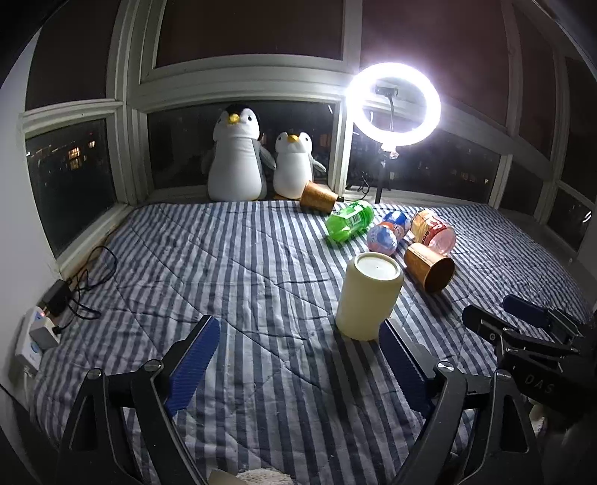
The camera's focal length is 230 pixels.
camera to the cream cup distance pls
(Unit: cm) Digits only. 25
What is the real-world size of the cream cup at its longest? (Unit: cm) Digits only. 12
